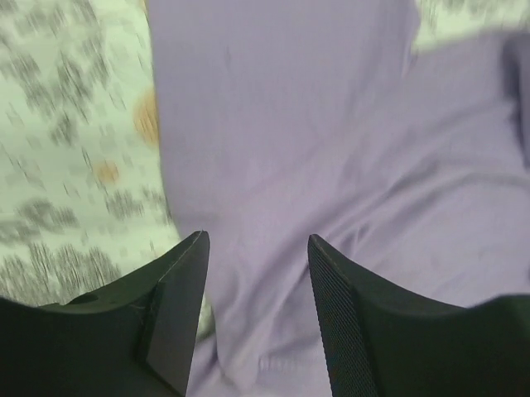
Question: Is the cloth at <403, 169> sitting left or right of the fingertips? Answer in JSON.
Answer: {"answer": "right"}

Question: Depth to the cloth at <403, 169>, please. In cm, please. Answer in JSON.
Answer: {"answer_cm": 27.6}

